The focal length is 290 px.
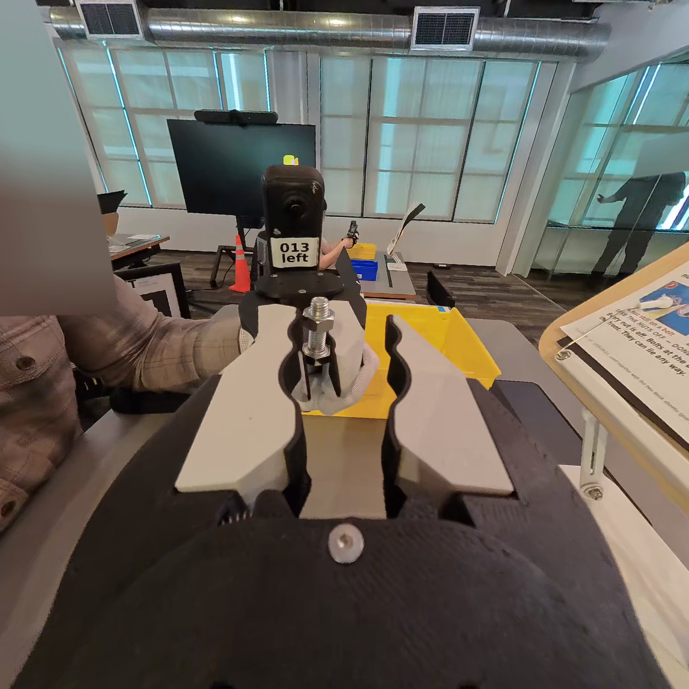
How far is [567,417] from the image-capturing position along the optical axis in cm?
45.2

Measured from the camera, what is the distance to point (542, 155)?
411.3 cm

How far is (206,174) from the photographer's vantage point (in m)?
3.40

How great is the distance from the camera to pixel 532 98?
13.290ft

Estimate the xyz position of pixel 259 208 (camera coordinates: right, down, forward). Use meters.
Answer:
(-1.036, -1.670, 3.544)

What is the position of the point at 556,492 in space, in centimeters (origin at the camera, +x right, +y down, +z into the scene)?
(4.5, 3.2, 6.2)

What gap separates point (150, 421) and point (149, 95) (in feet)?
19.27

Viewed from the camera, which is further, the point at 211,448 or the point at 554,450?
the point at 554,450

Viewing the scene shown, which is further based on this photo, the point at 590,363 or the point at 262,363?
the point at 590,363

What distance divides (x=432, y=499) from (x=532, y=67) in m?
5.96

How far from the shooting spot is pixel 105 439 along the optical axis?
1.264 ft

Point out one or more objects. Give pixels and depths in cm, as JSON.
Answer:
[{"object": "orange traffic cone", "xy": [240, 268], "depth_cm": 369.4}, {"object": "yellow bin", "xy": [458, 343], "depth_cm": 50.8}]

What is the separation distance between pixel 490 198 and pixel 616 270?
2230mm

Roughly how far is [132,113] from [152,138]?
0.36 m

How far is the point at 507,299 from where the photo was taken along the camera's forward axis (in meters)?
3.95

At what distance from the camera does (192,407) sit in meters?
0.08

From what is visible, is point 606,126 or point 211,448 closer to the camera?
point 211,448

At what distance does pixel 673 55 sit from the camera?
2.55m
